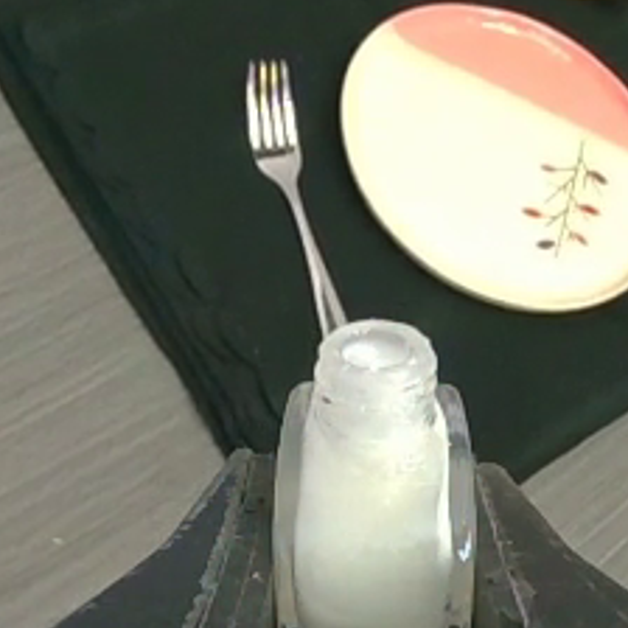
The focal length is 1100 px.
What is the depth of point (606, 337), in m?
0.61
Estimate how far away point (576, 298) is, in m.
0.60
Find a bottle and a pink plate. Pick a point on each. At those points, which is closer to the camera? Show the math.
Bottle: at (377, 461), depth ≈ 11.0 cm
Pink plate: at (508, 155), depth ≈ 63.9 cm
Compare the depths: 11.0 < 63.9
Closer: bottle
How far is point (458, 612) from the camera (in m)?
0.11
